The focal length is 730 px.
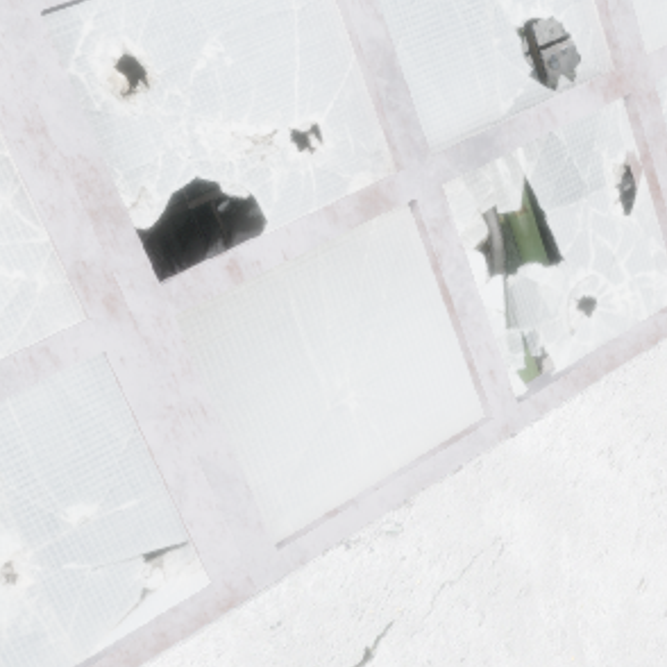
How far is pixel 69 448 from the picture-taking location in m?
8.76

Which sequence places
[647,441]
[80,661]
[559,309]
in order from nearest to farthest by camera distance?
1. [80,661]
2. [647,441]
3. [559,309]

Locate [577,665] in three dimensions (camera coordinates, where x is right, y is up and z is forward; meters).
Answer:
(1.12, -1.60, 3.77)

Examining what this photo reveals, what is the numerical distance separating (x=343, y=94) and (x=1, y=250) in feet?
41.7

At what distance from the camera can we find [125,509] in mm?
11087

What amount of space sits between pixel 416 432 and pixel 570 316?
12.2ft

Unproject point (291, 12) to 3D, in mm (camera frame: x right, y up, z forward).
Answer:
(-1113, 7390, 16946)

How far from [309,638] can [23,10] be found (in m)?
2.66

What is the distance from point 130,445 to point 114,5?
8.13 m

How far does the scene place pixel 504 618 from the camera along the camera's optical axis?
139 inches

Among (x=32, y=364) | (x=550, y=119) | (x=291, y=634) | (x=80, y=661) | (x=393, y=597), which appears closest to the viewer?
(x=32, y=364)

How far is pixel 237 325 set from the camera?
41.8 ft

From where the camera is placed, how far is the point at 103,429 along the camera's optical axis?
52.1 ft

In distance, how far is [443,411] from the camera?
1059 cm

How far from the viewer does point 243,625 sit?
2.87 m

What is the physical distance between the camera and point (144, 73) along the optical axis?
52.0 feet

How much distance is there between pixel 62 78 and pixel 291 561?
6.83ft

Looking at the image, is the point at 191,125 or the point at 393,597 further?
the point at 191,125

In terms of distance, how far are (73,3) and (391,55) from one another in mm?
1304

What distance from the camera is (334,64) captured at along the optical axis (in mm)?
23459

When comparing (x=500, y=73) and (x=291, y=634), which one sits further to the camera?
(x=500, y=73)

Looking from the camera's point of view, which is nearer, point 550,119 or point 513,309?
point 550,119

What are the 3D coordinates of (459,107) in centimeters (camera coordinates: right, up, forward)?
(393, 760, 2588)
